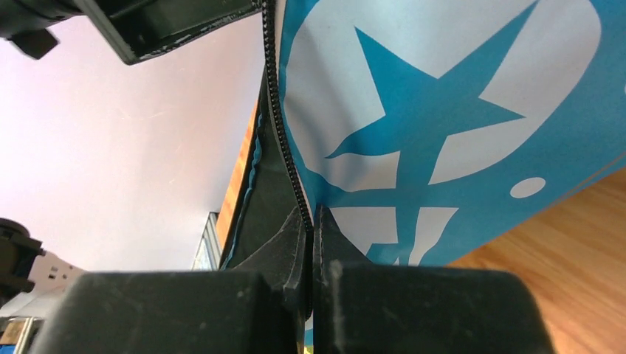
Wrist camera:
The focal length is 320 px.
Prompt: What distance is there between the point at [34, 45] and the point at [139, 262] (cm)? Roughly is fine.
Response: 70

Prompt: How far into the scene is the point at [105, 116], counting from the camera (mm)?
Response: 624

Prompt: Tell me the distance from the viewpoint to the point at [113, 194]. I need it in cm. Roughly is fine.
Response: 70

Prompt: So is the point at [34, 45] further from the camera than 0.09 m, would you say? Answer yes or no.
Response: Yes

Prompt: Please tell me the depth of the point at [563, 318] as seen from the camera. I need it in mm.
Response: 179

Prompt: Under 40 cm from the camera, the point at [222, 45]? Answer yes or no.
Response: No

